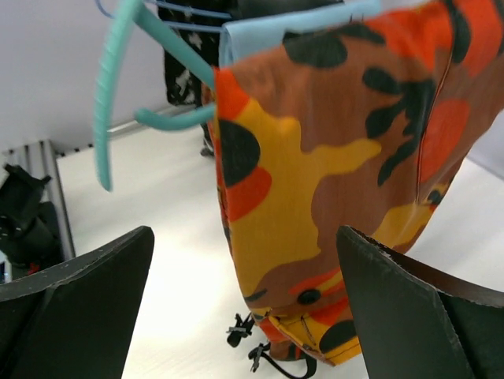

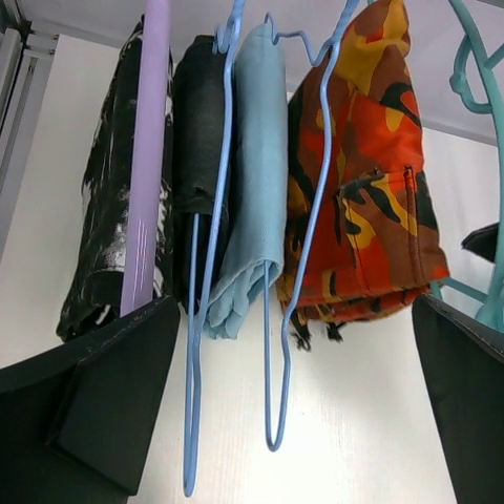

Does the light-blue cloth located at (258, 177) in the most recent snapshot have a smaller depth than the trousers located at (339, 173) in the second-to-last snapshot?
nope
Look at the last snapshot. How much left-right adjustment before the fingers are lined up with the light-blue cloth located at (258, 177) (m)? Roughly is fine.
left: 0.03
